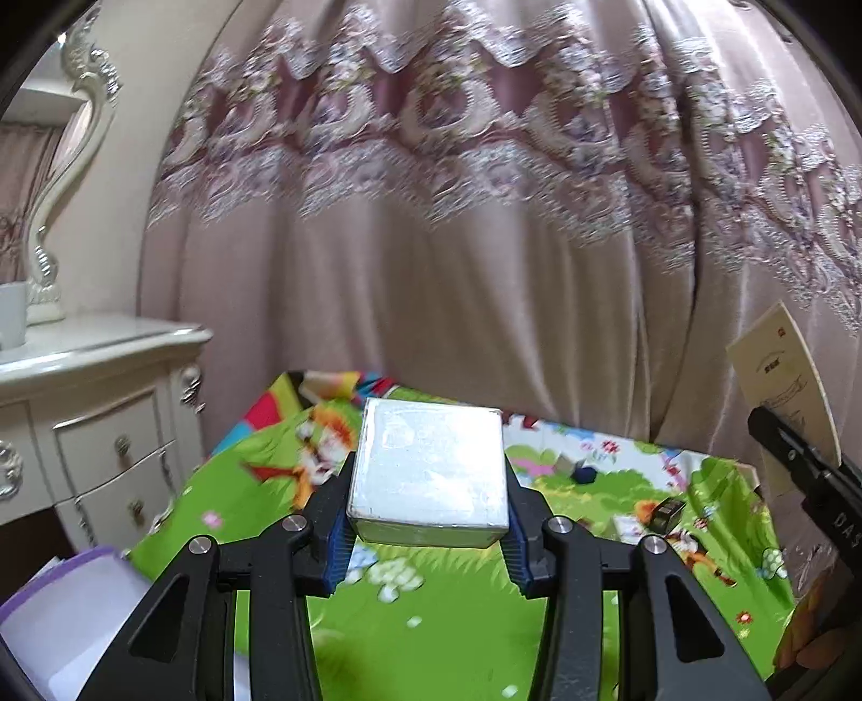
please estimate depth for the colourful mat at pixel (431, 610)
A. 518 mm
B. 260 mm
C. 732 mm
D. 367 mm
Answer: B.
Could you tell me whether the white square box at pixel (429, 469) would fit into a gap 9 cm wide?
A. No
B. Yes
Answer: B.
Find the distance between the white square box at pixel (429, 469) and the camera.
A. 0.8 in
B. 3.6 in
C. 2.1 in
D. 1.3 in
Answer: B.
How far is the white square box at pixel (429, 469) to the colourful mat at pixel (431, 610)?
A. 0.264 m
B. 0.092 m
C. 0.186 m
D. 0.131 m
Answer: A.
